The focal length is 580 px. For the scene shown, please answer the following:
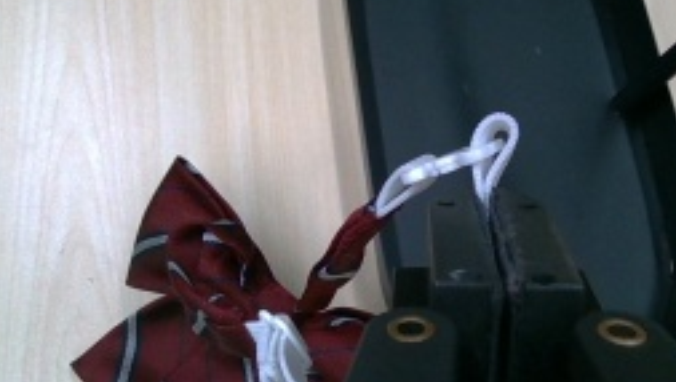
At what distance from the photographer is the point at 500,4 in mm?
310

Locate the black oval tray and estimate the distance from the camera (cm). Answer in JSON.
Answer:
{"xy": [661, 257], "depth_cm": 27.9}

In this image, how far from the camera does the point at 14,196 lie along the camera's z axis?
0.275 m

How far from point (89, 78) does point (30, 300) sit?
0.338 ft

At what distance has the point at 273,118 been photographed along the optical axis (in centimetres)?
29.0

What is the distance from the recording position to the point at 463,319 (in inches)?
3.05

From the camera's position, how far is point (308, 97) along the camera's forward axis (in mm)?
294

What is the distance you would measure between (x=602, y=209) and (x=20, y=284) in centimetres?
27.2

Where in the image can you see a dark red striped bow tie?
(201, 297)

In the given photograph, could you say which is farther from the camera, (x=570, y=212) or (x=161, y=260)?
(x=570, y=212)

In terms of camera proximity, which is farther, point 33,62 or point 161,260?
point 33,62

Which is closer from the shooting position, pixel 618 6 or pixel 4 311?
pixel 4 311

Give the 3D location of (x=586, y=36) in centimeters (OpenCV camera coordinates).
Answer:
(13.9, -8.7, 30.9)

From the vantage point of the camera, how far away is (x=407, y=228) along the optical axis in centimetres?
27.8

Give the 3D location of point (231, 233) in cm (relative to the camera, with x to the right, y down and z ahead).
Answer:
(-4.0, 1.7, 23.4)

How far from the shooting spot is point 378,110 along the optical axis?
11.49 inches

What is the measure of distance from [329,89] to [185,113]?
0.070 metres

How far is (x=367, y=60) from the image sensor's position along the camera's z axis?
298mm

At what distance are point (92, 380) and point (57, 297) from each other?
0.129ft
